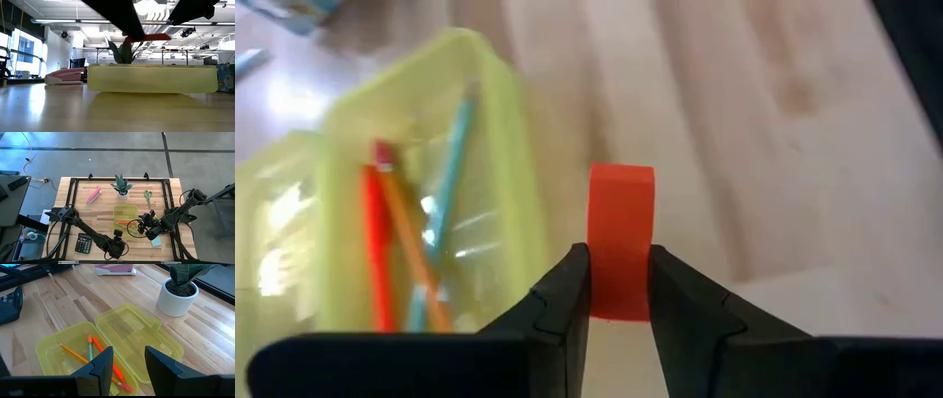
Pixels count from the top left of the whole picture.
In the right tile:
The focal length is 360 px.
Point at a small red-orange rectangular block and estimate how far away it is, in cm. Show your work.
Position in the image: (621, 240)
Endpoints: (616, 319), (623, 164)
Apparent size = sqrt((623 - 616)^2 + (319 - 164)^2) = 155 px
Real size: about 4.4 cm
Depth = focal length * real size / apparent size = 360 * 4.4 / 155 = 10.2 cm
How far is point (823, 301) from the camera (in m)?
0.150
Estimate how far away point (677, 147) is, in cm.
18.1
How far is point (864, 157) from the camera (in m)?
0.153
